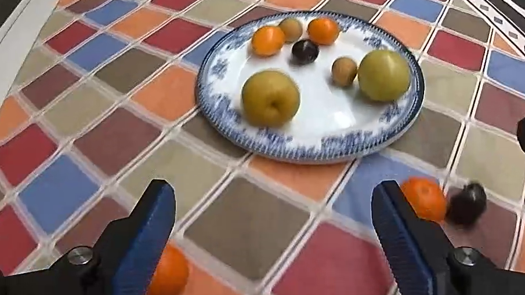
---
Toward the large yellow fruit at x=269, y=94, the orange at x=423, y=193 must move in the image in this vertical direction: up.
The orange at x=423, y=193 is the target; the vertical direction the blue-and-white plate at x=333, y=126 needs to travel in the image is down.
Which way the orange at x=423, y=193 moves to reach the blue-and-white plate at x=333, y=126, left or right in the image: left.
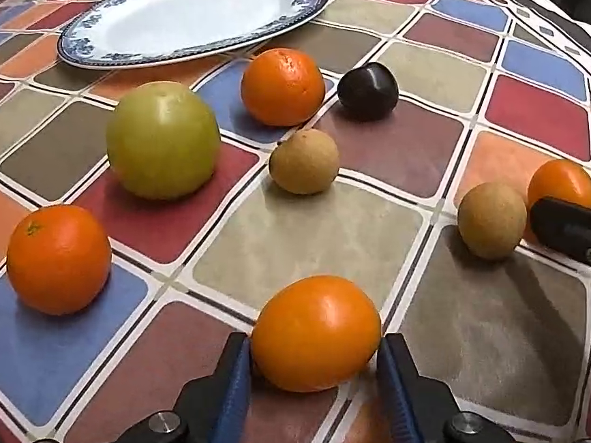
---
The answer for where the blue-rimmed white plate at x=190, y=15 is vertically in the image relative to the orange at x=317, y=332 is up.
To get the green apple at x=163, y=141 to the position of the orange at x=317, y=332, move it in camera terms 56 millimetres right, 60 millimetres down and 40 millimetres back.
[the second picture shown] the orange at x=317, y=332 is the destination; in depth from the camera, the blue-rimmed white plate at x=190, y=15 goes closer
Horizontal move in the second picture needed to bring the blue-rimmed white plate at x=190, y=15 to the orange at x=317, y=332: right.
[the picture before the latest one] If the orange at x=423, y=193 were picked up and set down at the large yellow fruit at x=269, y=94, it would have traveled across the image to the left.
